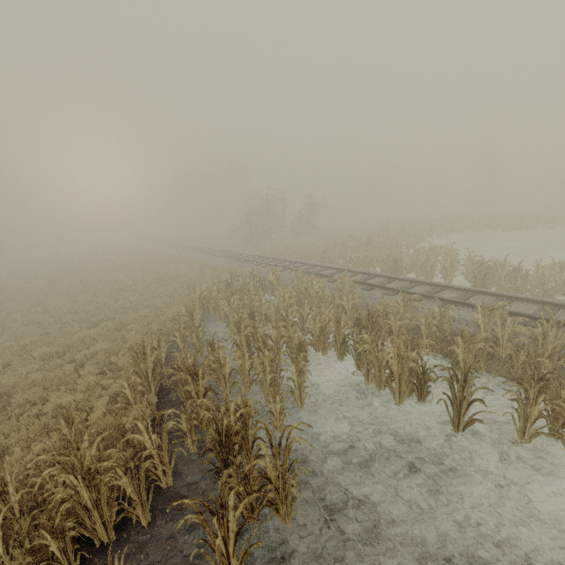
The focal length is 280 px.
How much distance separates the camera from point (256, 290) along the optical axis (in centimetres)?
1375

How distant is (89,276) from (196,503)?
29.0 m

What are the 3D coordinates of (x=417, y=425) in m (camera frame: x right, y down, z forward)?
(3.06, 3.26, 6.43)

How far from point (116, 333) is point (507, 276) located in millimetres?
18505

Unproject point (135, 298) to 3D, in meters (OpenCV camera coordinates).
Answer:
(-9.07, 1.01, 17.44)

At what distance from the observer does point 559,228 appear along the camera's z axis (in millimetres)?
27500

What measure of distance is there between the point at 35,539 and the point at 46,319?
14.2 meters

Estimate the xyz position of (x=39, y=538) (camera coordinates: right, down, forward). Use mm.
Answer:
(-3770, 3962, 4379)

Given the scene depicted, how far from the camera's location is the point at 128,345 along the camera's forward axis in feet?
37.2

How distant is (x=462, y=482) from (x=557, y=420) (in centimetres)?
226

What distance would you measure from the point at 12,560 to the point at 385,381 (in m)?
7.48

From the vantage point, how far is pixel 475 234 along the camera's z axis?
30125 mm

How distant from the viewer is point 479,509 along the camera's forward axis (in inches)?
183

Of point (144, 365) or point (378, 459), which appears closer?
point (378, 459)

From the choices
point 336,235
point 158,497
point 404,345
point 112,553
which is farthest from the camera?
point 336,235

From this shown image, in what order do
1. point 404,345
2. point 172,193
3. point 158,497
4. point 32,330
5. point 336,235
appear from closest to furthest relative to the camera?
point 158,497, point 404,345, point 32,330, point 336,235, point 172,193

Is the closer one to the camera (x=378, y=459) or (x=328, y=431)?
(x=378, y=459)

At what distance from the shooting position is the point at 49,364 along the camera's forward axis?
10461 millimetres

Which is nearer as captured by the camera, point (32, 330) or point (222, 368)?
point (222, 368)

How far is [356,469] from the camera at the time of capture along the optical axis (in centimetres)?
553

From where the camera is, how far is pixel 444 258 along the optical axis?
15703 mm
